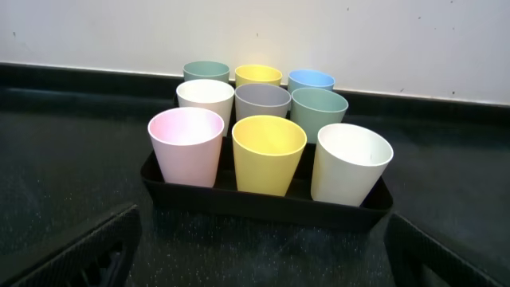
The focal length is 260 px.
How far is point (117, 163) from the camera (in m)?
0.335
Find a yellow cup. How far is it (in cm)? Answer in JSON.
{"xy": [269, 138], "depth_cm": 29.8}
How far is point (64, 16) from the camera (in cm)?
43.1
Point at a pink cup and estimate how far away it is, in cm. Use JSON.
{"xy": [185, 128], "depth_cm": 29.5}
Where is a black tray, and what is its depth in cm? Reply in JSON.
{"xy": [292, 208], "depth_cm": 25.4}
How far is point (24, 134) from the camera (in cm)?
37.2
